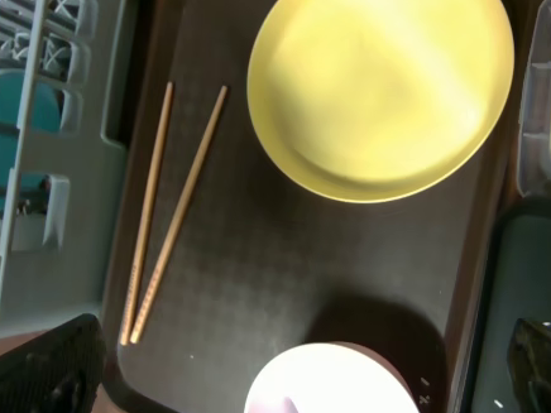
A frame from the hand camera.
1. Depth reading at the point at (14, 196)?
30.9 cm.
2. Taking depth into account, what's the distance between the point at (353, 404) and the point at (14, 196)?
28.7 cm.
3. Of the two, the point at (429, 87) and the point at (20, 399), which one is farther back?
The point at (429, 87).
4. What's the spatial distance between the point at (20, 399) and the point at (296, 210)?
26.0 cm.
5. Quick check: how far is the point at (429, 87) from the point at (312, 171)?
10.2 cm.
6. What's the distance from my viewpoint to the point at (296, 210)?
31.9 cm.
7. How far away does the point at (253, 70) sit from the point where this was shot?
32.2 cm.
